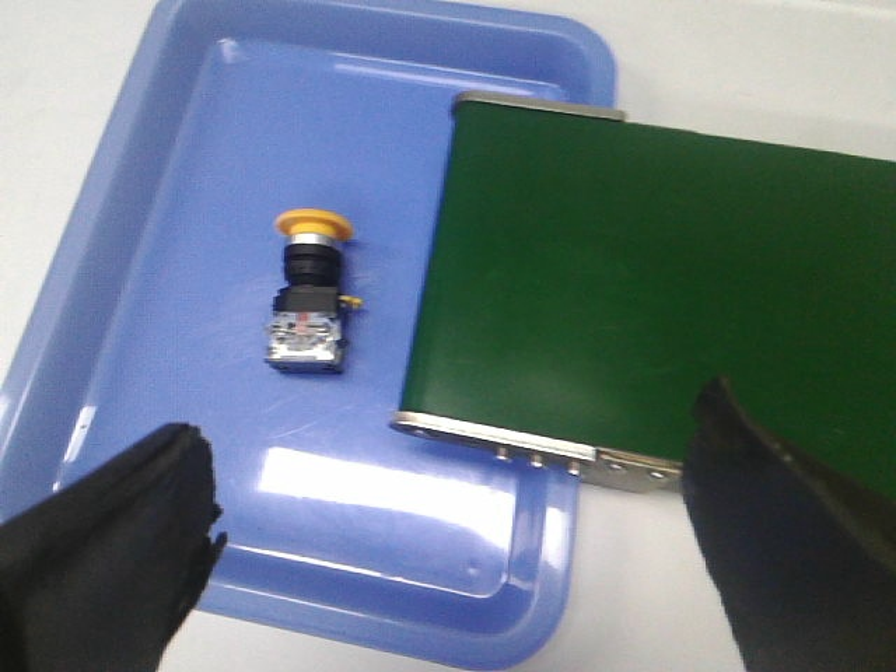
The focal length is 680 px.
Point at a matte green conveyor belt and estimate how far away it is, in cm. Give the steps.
Position in the image: (630, 279)
Edges: (643, 476), (702, 135)
Span in the image = √((702 - 643)² + (476 - 135)²) = 346 px
Real span ≈ 15.5 cm
Distance = focal length × real span / span in the image = 680 × 15.5 / 346 = 30.5 cm
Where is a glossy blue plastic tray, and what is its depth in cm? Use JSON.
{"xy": [142, 251], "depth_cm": 37.1}
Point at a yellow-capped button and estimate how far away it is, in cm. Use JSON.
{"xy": [310, 298], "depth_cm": 32.9}
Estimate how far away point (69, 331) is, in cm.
33.3
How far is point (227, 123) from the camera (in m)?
0.40
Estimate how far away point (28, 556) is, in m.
0.06
